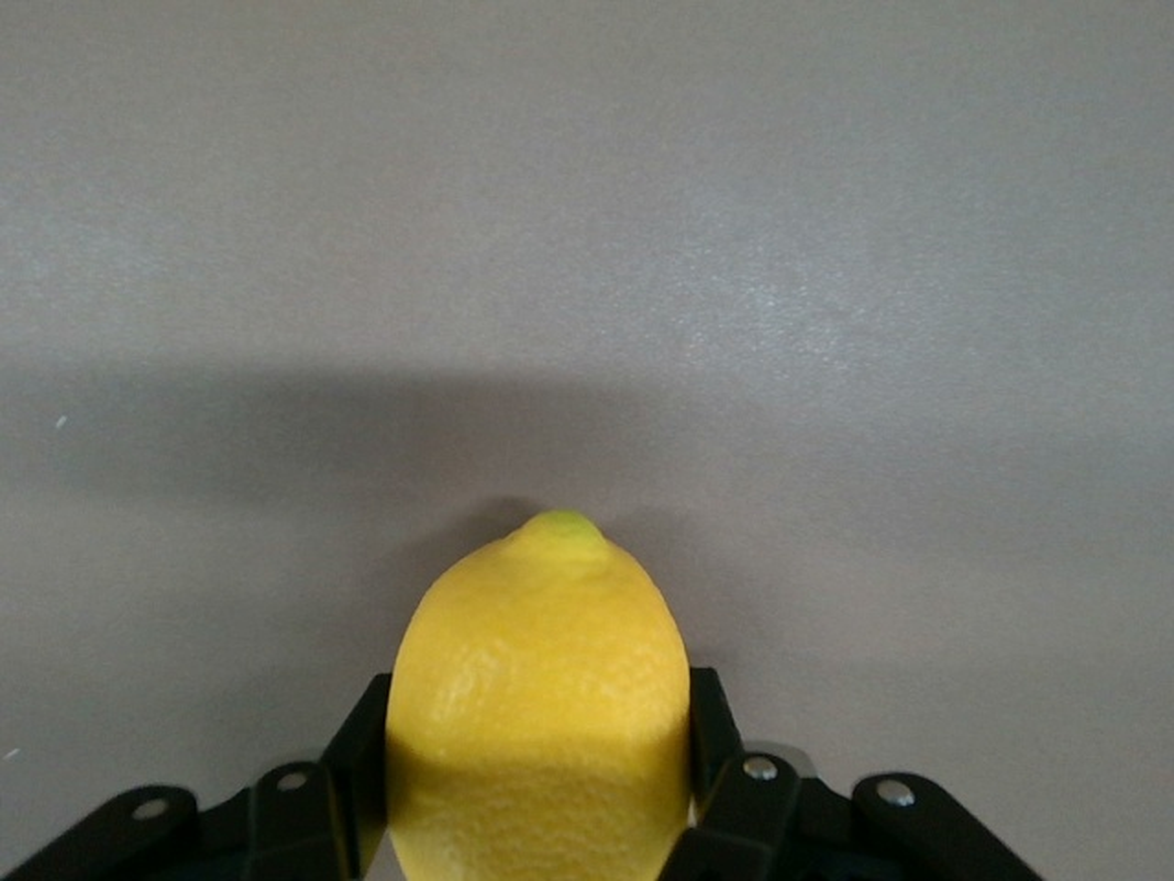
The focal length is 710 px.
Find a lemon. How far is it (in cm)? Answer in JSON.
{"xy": [540, 698], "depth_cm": 12.3}
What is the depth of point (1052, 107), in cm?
15.7
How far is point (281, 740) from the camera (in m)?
0.17
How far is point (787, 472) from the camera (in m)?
0.17
